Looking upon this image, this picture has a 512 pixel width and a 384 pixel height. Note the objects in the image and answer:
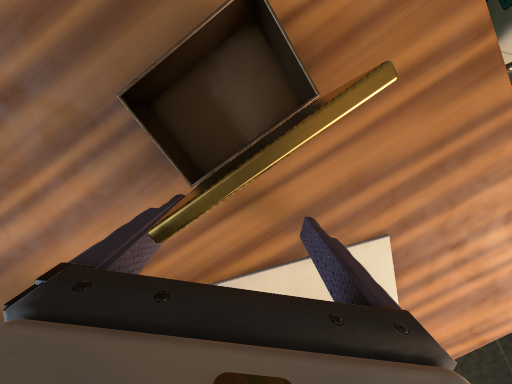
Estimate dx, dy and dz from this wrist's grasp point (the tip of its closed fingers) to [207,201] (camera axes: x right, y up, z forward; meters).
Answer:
(-0.008, 0.022, -0.129)

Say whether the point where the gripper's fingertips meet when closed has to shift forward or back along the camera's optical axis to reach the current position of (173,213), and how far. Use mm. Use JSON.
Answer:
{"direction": "back", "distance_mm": 128}

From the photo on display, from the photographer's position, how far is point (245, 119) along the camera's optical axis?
0.649 ft

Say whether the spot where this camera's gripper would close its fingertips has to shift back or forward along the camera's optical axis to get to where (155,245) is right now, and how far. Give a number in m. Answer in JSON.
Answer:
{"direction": "back", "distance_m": 0.070}

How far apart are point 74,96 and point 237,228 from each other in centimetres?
20.7

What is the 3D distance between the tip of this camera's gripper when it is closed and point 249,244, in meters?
0.048

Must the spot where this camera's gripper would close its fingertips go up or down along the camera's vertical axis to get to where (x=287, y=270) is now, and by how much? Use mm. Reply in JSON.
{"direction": "down", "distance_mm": 69}

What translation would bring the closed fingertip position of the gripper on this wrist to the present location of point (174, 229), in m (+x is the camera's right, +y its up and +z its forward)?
(-0.022, 0.011, -0.127)

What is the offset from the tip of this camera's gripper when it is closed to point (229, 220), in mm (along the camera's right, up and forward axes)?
(-20, -7, 22)

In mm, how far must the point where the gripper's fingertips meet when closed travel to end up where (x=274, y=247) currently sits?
62

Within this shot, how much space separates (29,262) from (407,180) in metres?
0.447

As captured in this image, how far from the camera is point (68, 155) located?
20.5 centimetres

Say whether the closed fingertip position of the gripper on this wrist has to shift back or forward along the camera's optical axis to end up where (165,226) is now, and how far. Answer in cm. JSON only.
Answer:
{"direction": "back", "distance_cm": 12.7}

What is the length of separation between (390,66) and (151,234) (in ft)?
0.347

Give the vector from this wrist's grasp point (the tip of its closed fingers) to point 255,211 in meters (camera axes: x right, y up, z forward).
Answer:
(0.010, 0.004, 0.020)

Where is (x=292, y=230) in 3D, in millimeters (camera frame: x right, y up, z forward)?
(43, -45, 234)

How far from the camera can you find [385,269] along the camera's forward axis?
0.246 metres

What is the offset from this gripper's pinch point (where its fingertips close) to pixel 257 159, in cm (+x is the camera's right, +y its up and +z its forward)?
(1.1, 3.8, -13.3)

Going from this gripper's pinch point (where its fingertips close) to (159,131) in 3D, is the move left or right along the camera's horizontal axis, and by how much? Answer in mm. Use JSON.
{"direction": "left", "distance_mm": 75}

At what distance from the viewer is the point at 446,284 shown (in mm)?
260
